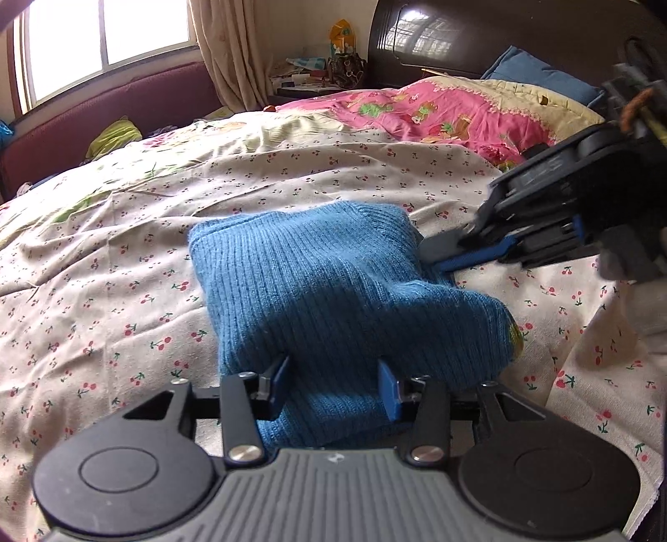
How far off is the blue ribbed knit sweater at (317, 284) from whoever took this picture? Approx. 156 mm
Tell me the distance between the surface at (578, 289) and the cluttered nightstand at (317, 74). Approx. 1719 mm
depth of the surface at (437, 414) Approx. 75 mm
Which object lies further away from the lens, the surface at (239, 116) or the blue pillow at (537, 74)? The surface at (239, 116)
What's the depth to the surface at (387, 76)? Approx. 1133 mm
